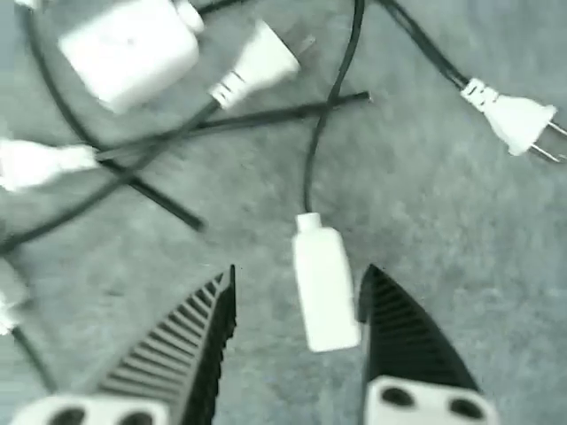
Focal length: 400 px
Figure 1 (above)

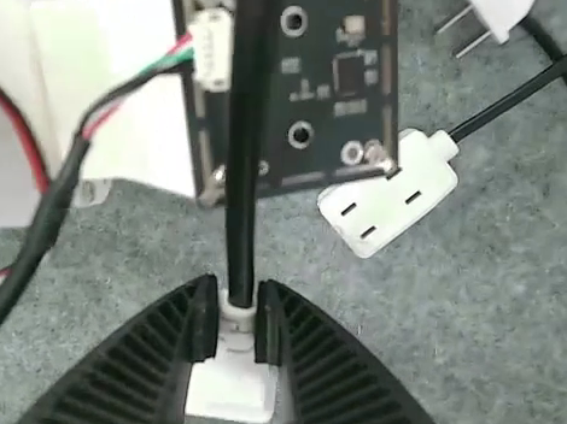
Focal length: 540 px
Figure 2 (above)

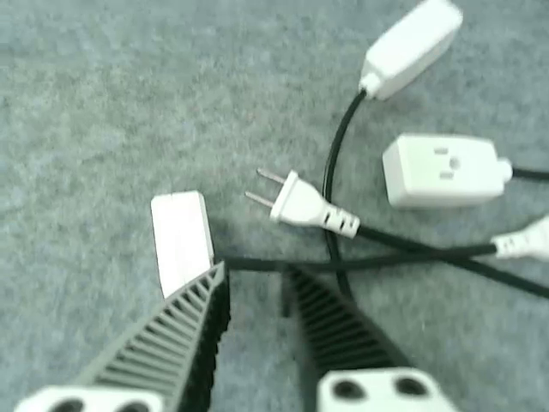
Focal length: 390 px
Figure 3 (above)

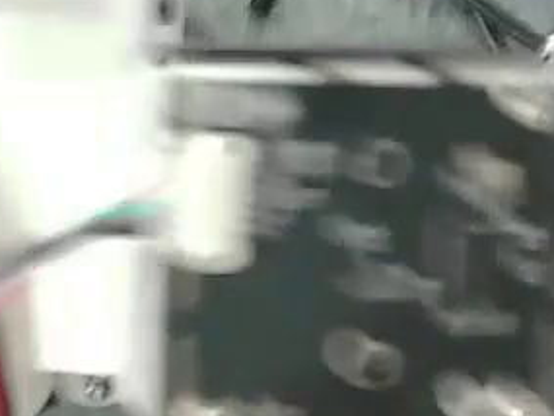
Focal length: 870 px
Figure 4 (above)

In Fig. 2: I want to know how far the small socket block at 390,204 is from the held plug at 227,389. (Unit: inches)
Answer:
4.2 inches
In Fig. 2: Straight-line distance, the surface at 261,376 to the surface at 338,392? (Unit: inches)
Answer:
1.6 inches
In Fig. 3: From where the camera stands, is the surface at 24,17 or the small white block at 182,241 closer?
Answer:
the small white block at 182,241
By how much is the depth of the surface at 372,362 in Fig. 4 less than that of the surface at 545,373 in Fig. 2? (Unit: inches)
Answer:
7.0 inches
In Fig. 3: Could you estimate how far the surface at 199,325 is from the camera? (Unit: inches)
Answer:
3.7 inches
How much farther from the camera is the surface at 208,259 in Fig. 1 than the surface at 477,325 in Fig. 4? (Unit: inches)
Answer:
4.4 inches
